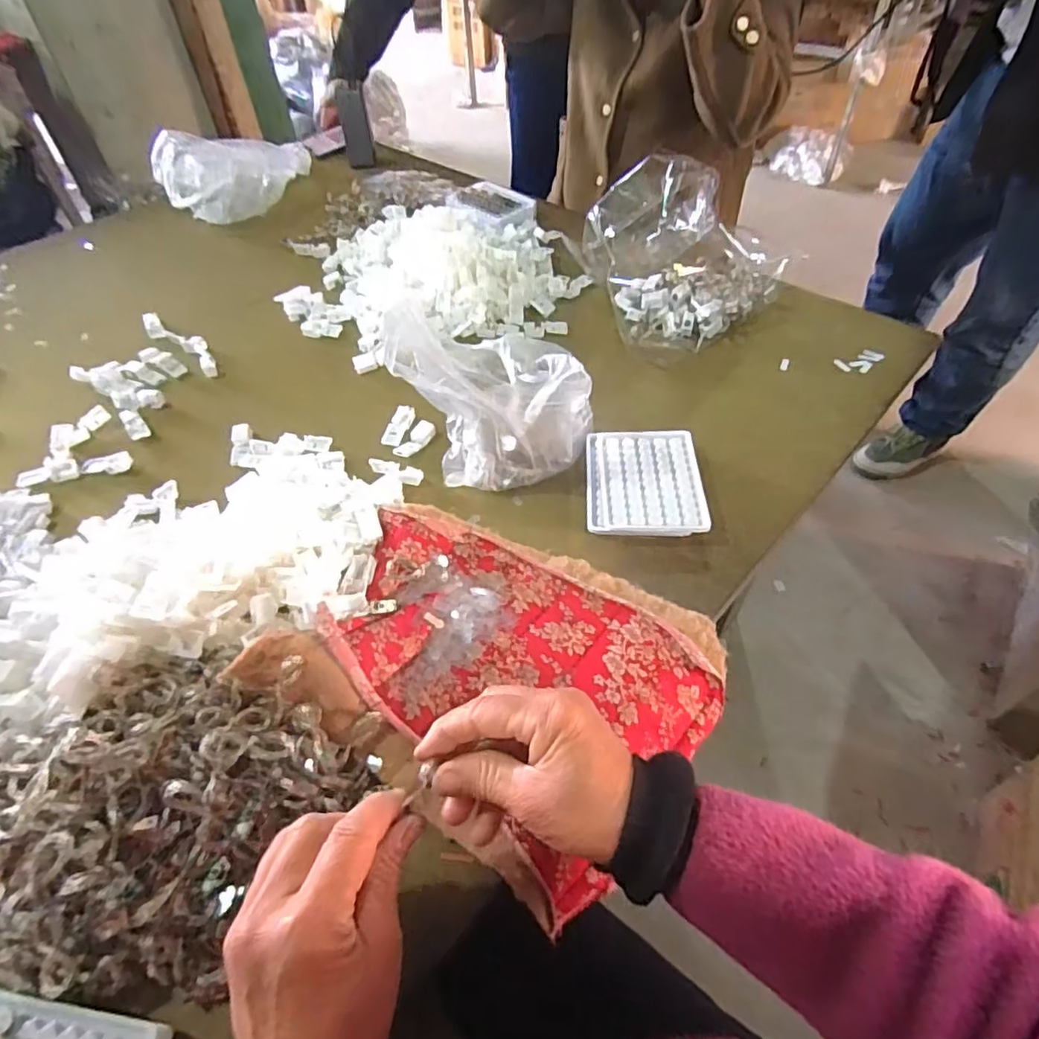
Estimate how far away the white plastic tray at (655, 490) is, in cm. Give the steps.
Opposite edges: (586, 485), (703, 485)
True span ≈ 11.4 cm
Apparent span = 703 − 586 = 117 px
Focal length ≈ 590 px
Distance from the camera = focal length × true span ÷ apparent span = 590 × 11.4 ÷ 117 = 57.5 cm
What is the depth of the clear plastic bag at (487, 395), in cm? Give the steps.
Opposite edges: (386, 369), (586, 370)
True span ≈ 19.3 cm
Apparent span = √((586 − 386)² + (370 − 369)²) = 200 px
Distance from the camera = focal length × true span ÷ apparent span = 590 × 19.3 ÷ 200 = 56.9 cm
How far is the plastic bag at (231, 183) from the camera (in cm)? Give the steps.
Opposite edges: (149, 155), (310, 171)
True span ≈ 27.4 cm
Apparent span = √((310 − 149)² + (171 − 155)²) = 162 px
Distance from the camera = focal length × true span ÷ apparent span = 590 × 27.4 ÷ 162 = 99.8 cm
